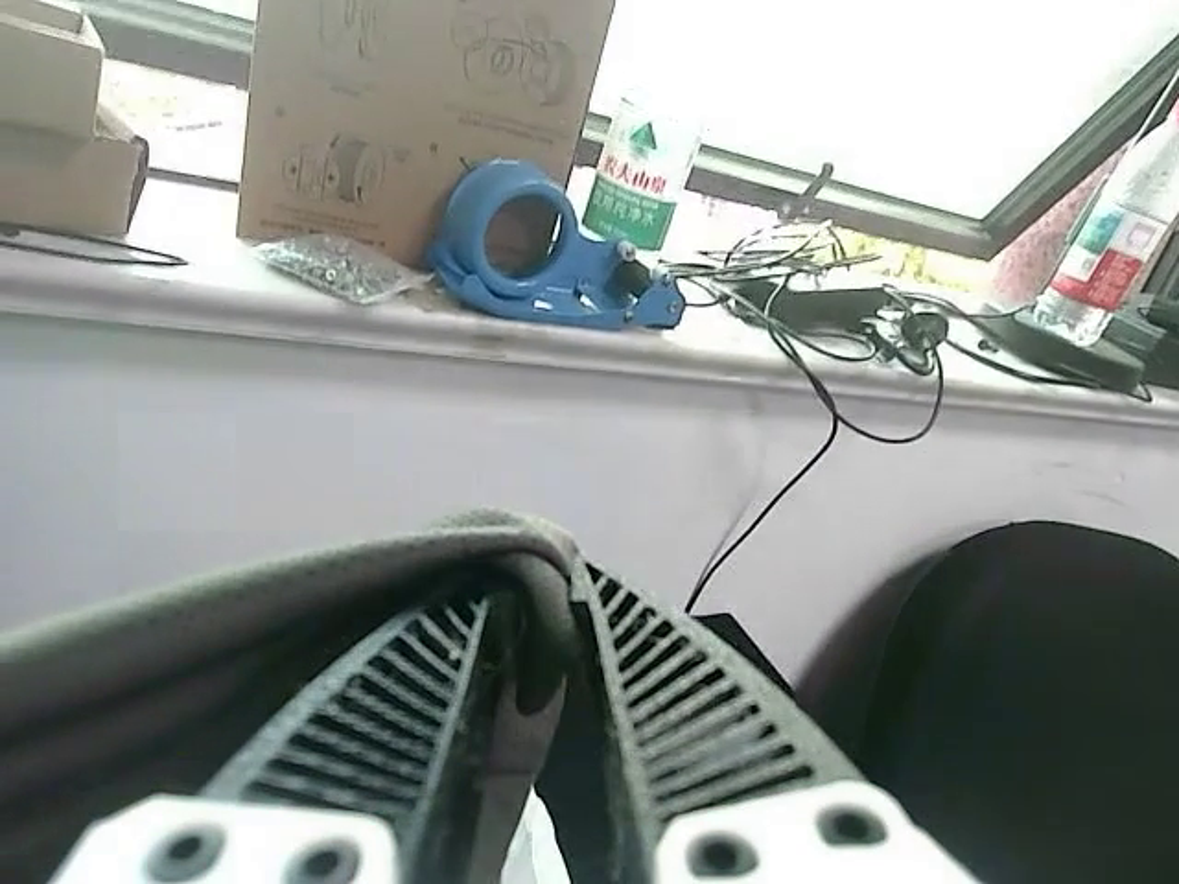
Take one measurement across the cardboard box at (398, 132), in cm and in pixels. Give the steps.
Physical size ≈ 17.4 cm
Edges: (247, 132), (579, 132)
Apparent size = 579 - 247 = 332 px
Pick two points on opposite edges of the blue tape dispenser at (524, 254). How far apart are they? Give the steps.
Physical size ≈ 12.4 cm
Edges: (451, 194), (614, 329)
Apparent size = √((614 - 451)² + (329 - 194)²) = 212 px
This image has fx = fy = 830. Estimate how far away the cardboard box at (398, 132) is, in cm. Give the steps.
Depth = focal length × physical size / apparent size = 830 × 17.4 / 332 = 43.5 cm
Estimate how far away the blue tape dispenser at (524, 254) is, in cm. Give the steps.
Depth = focal length × physical size / apparent size = 830 × 12.4 / 212 = 48.5 cm
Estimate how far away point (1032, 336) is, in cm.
75.7
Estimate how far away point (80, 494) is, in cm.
45.2
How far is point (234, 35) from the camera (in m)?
0.559
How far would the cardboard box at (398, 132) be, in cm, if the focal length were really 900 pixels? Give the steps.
Depth = focal length × physical size / apparent size = 900 × 17.4 / 332 = 47.2 cm
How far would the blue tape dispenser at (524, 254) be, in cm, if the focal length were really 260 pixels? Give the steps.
Depth = focal length × physical size / apparent size = 260 × 12.4 / 212 = 15.2 cm
